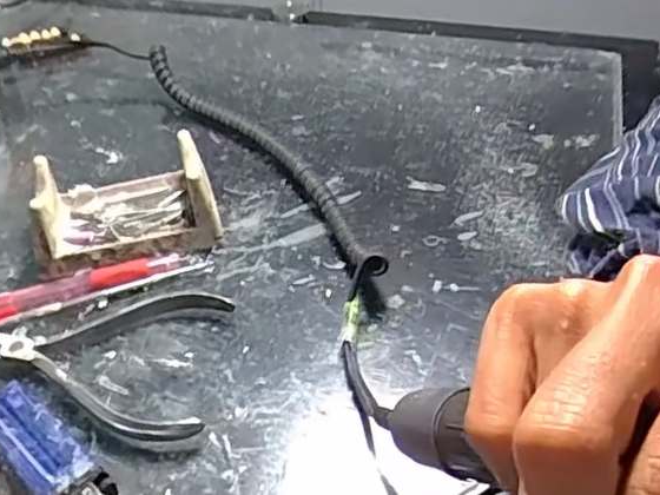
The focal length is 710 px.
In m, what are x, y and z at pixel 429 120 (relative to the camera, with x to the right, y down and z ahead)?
(0.067, -0.086, 0.485)

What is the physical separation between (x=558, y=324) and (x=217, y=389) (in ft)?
0.632

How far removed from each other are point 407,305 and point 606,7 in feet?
3.794

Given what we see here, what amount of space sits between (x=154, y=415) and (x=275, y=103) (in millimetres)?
272

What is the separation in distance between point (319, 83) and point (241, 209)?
0.153 m

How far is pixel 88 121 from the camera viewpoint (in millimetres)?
494

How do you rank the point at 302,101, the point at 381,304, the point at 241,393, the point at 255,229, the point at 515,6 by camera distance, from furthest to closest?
the point at 515,6, the point at 302,101, the point at 255,229, the point at 381,304, the point at 241,393

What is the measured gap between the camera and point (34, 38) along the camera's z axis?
584mm

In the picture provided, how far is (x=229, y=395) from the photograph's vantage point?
0.317 metres

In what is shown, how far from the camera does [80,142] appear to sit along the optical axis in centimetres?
47.5

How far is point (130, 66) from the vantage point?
546mm

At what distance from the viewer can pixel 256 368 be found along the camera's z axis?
32.8 cm

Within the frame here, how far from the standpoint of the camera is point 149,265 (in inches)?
14.42

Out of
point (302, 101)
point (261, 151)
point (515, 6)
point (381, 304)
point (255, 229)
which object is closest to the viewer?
point (381, 304)

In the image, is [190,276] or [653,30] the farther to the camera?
[653,30]

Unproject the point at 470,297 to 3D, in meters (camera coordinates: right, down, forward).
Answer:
(0.070, 0.025, 0.359)

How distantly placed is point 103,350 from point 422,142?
0.801 ft

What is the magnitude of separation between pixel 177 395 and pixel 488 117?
0.941 ft

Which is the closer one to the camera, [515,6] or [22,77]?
[22,77]

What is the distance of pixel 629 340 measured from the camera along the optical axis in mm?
138

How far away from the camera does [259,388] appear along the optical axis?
320 millimetres

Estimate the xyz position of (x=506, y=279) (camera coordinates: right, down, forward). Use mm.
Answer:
(90, 17, 368)
